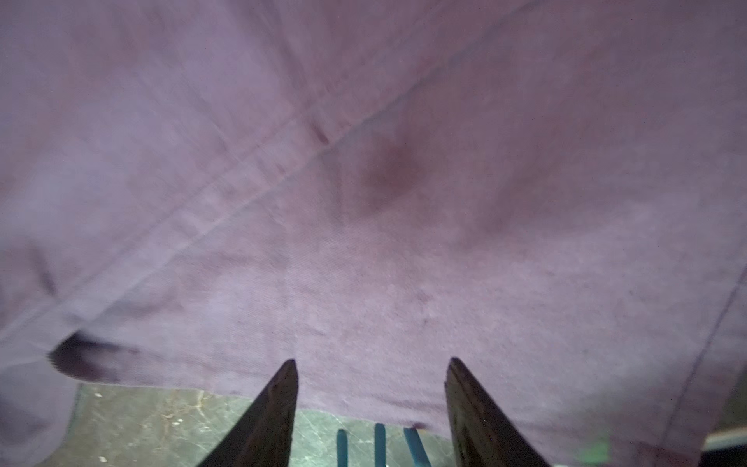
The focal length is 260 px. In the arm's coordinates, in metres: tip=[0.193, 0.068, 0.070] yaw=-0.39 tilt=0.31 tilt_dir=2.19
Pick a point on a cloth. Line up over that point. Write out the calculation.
Cloth: at (367, 188)
Going straight down, the gripper lands at: (394, 289)
Gap right in the picture ≈ -0.015 m
Gap up in the picture ≈ 0.053 m
Picture right, in the arm's axes = (cos(yaw), sin(yaw)) = (cos(-0.39), sin(-0.39)) = (0.925, -0.380)
Picture up, in the arm's axes = (-sin(yaw), cos(yaw)) = (0.380, 0.925)
Move = gap right · picture right + gap up · picture up = -0.015 · (0.925, -0.380) + 0.053 · (0.380, 0.925) = (0.006, 0.055) m
New position = tip + move = (0.193, 0.068) + (0.006, 0.055) = (0.199, 0.123) m
Distance to move = √(0.006² + 0.055²) = 0.055 m
Lined up already (within 0.02 m)? 0.055 ≥ 0.02, so no
